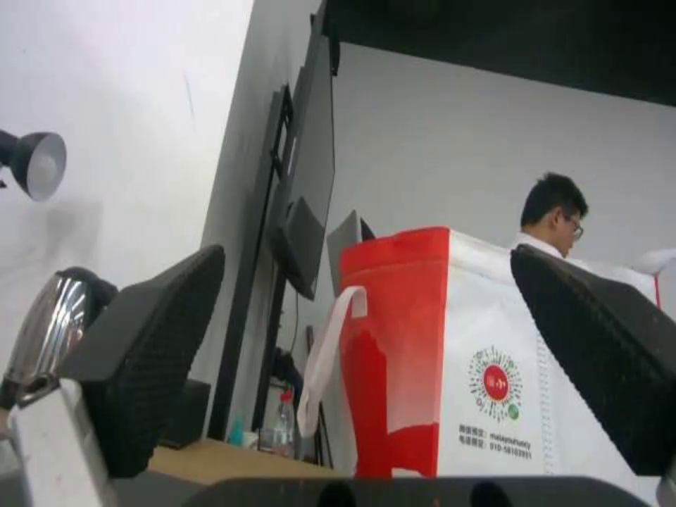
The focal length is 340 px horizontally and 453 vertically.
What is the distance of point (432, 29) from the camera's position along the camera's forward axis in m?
3.258

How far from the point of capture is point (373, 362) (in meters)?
0.327

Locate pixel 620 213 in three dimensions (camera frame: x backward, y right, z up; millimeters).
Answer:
(-2885, 2379, 280)

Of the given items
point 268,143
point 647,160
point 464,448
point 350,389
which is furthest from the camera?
point 647,160

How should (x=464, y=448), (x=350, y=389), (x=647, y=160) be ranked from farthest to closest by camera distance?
(x=647, y=160) → (x=350, y=389) → (x=464, y=448)

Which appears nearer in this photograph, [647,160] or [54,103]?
[54,103]

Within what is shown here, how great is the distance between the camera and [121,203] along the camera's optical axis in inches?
38.49

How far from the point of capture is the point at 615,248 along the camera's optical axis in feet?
9.297

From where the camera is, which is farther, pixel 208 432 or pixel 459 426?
pixel 208 432

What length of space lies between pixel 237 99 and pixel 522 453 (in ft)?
3.373

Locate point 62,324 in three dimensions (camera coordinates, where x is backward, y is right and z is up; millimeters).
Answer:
(-787, -637, -115)

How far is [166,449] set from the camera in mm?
704

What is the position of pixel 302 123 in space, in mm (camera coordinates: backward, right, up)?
(-940, -101, 274)

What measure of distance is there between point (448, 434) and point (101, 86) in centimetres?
120.7

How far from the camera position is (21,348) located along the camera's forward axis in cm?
76.9

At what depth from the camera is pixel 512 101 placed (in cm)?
314.4

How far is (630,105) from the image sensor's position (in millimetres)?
3065

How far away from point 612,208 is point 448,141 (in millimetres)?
1428

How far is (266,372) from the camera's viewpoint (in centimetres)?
144.5

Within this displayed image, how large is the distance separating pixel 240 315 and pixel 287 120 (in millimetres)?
528

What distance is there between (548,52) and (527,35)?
22.1 centimetres

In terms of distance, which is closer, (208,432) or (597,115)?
(208,432)

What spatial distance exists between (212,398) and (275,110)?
72.6 centimetres
